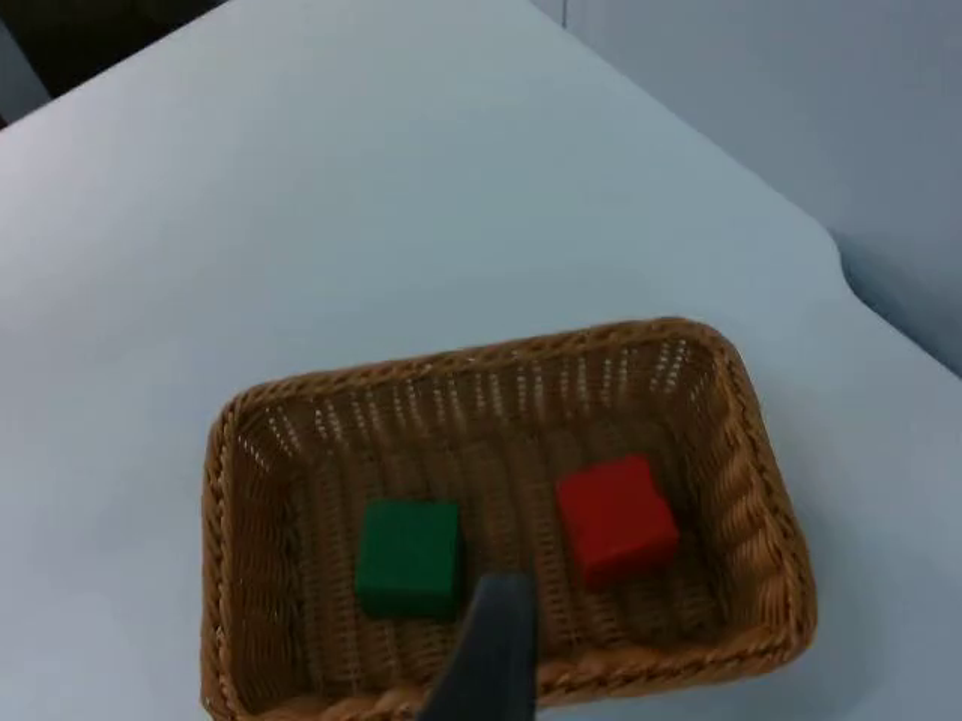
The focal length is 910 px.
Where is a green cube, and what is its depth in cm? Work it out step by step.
Location: (409, 556)
Edge pixels: (406, 616), (411, 502)
Span in the image = √((411 − 406)² + (616 − 502)²) = 114 px
Actual span ≈ 6.0 cm
Depth = focal length × actual span ÷ span in the image = 910 × 6.0 ÷ 114 = 47.9 cm
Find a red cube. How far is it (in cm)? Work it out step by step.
Location: (620, 524)
Edge pixels: (597, 464), (636, 573)
Span in the image = √((636 − 597)² + (573 − 464)²) = 116 px
Actual span ≈ 6.0 cm
Depth = focal length × actual span ÷ span in the image = 910 × 6.0 ÷ 116 = 47.1 cm
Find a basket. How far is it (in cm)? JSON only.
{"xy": [478, 428], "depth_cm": 53.7}
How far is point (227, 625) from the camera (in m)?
0.442
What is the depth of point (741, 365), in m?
0.493
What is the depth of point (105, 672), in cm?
50.3
